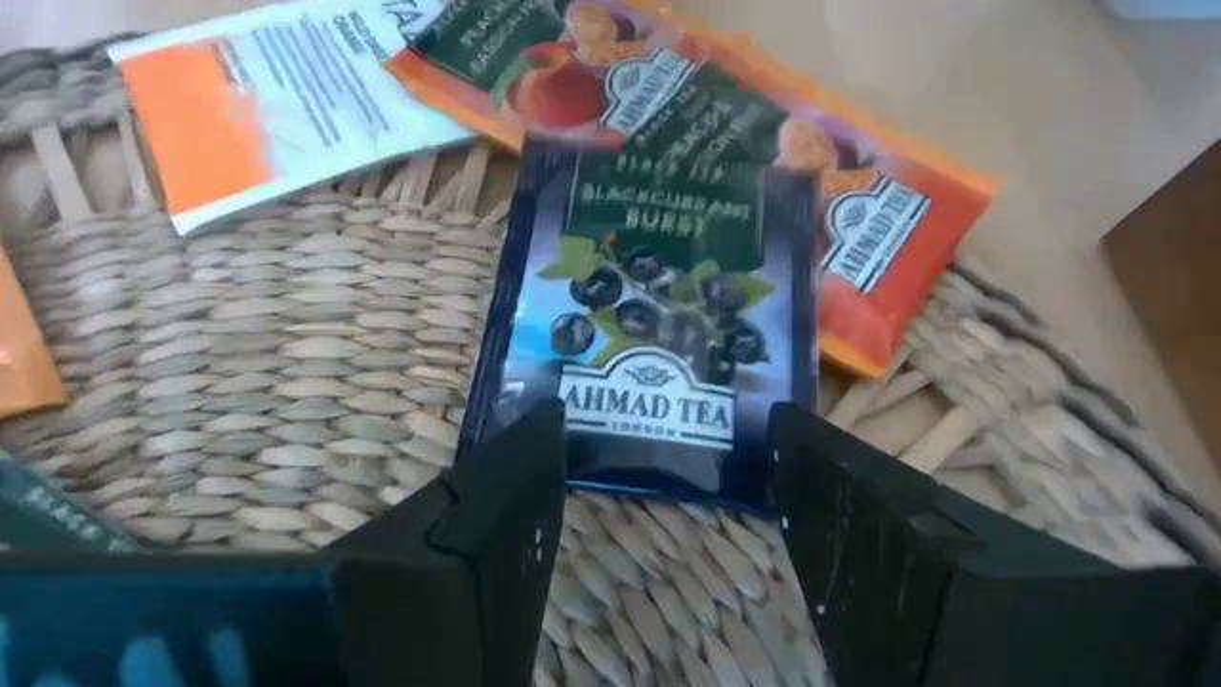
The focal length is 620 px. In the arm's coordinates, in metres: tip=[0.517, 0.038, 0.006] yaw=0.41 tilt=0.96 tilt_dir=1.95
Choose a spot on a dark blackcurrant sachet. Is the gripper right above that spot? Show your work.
Dark blackcurrant sachet: at (657, 327)
Going straight down, the gripper lands at: (668, 452)
Gap right in the picture ≈ -0.001 m
Gap up in the picture ≈ 0.025 m
Picture right, in the arm's axes = (cos(yaw), sin(yaw)) = (cos(0.41), sin(0.41)) = (0.917, 0.399)
Picture up, in the arm's axes = (-sin(yaw), cos(yaw)) = (-0.399, 0.917)
Move = gap right × picture right + gap up × picture up = -0.001 × (0.917, 0.399) + 0.025 × (-0.399, 0.917) = (-0.011, 0.023) m
Goal = tip + move = (0.517, 0.038) + (-0.011, 0.023) = (0.506, 0.061) m
Length of the move = √((-0.011)² + 0.023²) = 0.025 m
Lined up (within 0.02 m)? 0.025 ≥ 0.02, so no
